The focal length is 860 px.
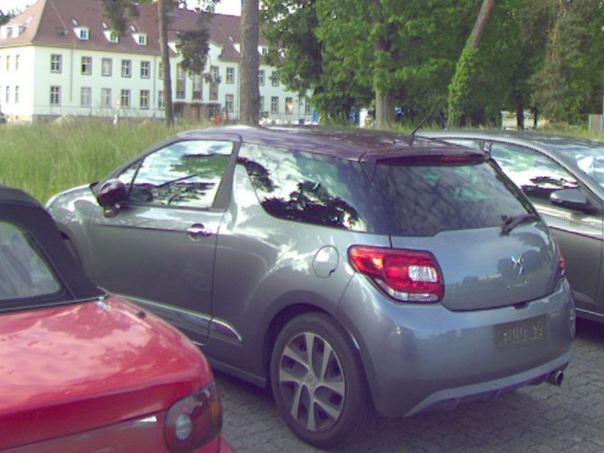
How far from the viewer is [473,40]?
4152cm

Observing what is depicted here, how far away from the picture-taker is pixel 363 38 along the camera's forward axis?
4686 cm

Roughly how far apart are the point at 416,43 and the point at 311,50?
25.1m

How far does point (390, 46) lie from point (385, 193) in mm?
42104

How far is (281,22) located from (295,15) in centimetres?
377

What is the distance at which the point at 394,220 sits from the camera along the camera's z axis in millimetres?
3931

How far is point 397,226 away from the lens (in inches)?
153

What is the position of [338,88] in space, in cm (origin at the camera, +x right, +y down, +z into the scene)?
(288, -1074, 6880)

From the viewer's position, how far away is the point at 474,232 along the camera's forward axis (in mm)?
4085

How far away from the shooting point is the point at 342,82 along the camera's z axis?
6949cm

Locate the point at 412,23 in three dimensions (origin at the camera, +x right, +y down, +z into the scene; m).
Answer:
(5.41, -9.54, 41.60)

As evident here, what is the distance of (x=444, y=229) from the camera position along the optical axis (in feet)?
13.2

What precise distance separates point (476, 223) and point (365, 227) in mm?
537

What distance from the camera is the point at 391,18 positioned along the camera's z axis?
1673 inches

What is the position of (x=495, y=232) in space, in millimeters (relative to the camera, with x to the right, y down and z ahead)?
(913, 16, 4170)

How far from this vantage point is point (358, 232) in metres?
4.14
